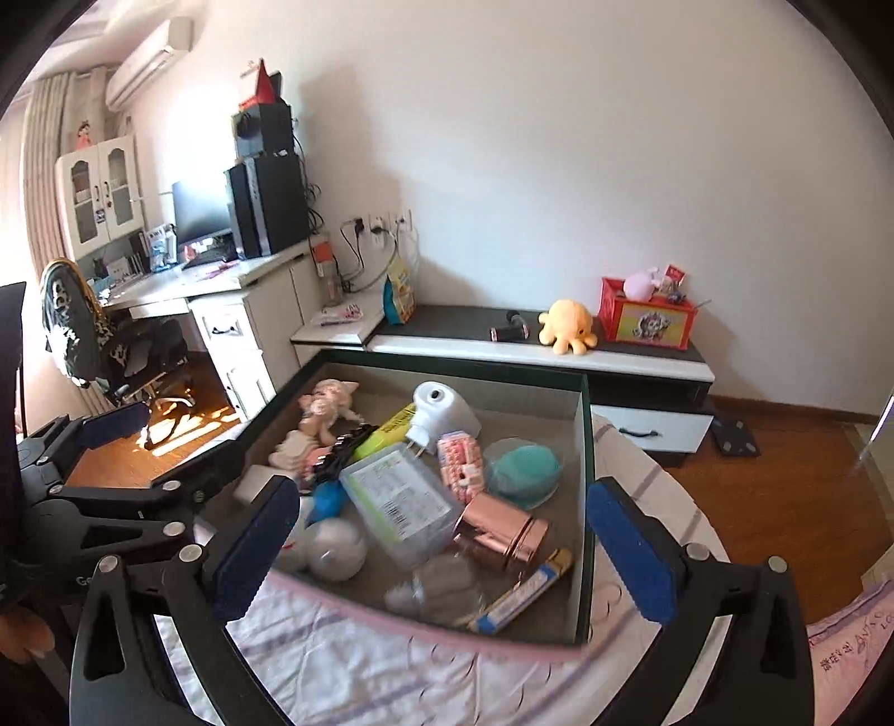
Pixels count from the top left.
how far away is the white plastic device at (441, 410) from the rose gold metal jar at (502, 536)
Approximately 11.7 centimeters
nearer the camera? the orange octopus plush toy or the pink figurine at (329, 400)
The pink figurine
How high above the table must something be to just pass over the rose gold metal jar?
Approximately 4.6 centimeters
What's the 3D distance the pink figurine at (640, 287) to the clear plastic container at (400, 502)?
Approximately 111.5 centimeters
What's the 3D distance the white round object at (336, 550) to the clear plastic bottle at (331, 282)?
Approximately 127.5 centimeters
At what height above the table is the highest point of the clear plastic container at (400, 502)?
Approximately 3.4 centimeters
